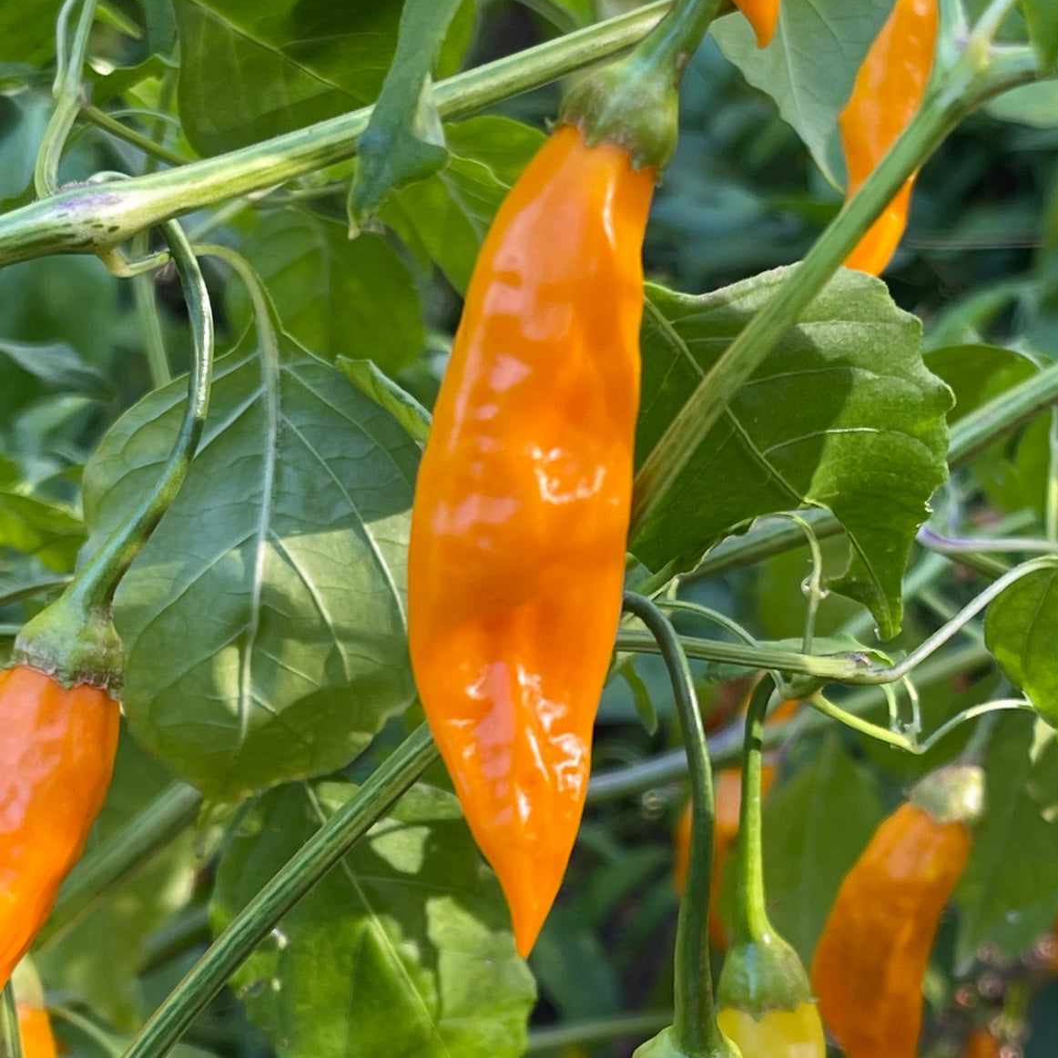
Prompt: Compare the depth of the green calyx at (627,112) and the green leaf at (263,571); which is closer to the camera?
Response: the green calyx

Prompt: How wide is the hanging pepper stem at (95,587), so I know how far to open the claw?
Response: 0.3cm

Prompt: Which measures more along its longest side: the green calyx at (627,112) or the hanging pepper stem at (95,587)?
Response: the hanging pepper stem

